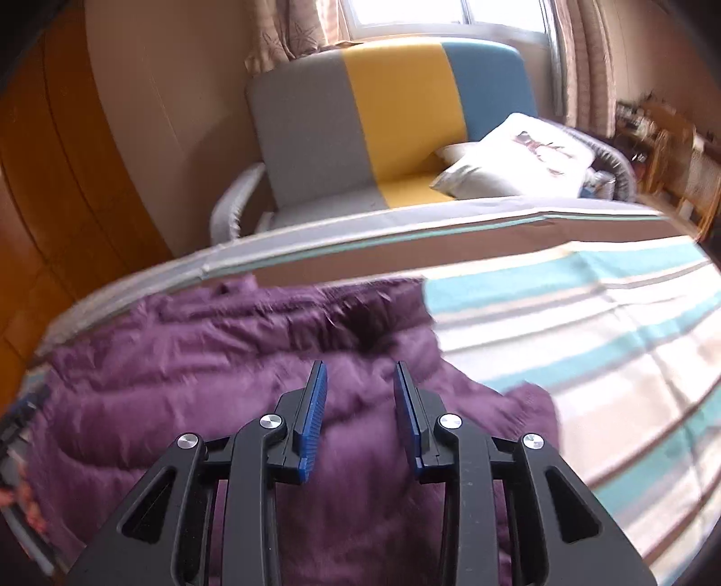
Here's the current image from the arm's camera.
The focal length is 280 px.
Query: Camera-to-pixel <284, 158> range in cm?
Result: 85.9cm.
Query: In this image, which is closer: pixel <417, 170> or pixel <307, 279>?
Result: Pixel <307, 279>.
Query: Distance of pixel <229, 99> from the lens in cm?
Result: 90.6cm.
Query: When you look at this picture and think about how far things are from the camera, which would you say is nearer, pixel <360, 248> or pixel <561, 281>?
Result: Pixel <561, 281>.
Query: depth from camera for pixel <539, 151>
Use cm.
Result: 53.1cm.
